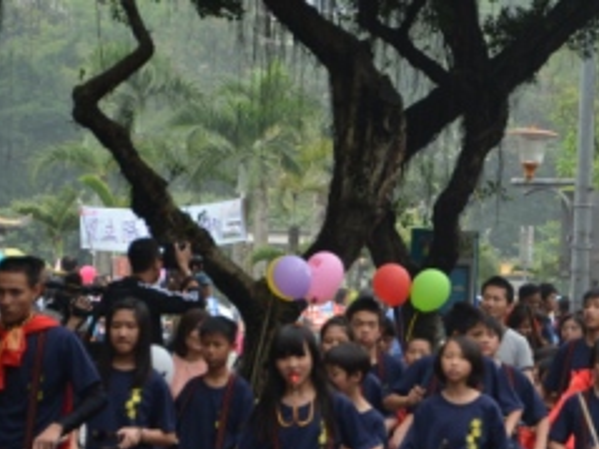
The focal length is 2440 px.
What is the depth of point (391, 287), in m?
18.188
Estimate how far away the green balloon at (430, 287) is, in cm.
1804.7
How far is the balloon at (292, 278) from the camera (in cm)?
1660.9
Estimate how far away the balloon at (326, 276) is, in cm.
1689.1
